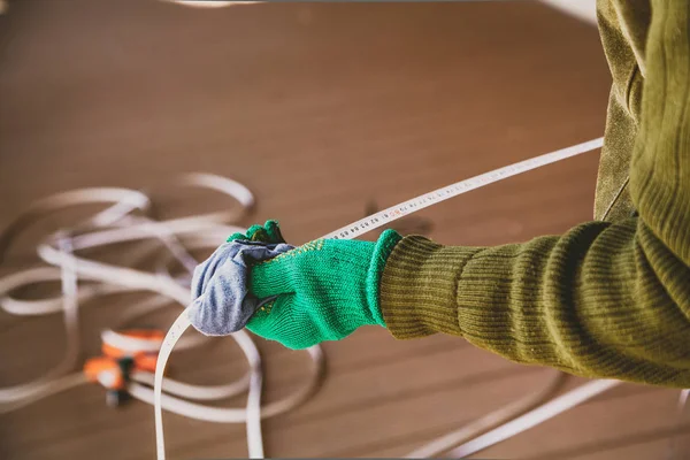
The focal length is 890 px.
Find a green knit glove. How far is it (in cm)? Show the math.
Position in the image: (320, 290)
Edge pixels: (247, 324), (400, 238)
Span in the image = sqrt((400 - 247)^2 + (324 - 238)^2) = 176 px
Real span: about 16.0 cm
Depth = focal length * real span / span in the image = 890 * 16.0 / 176 = 80.9 cm
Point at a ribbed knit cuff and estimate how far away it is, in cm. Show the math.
Position in the image: (422, 288)
Edge pixels: (407, 337), (435, 243)
Span in the image = sqrt((435 - 407)^2 + (337 - 243)^2) = 98 px
Real span: about 8.3 cm
Depth = focal length * real span / span in the image = 890 * 8.3 / 98 = 75.4 cm
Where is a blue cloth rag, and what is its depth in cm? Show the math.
Position in the image: (228, 286)
Edge pixels: (200, 331), (257, 242)
Span in the image = sqrt((257 - 200)^2 + (331 - 242)^2) = 106 px
Real span: about 9.8 cm
Depth = focal length * real span / span in the image = 890 * 9.8 / 106 = 82.3 cm
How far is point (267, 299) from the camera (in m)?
0.844
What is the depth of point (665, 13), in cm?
62.1
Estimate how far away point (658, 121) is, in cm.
63.5
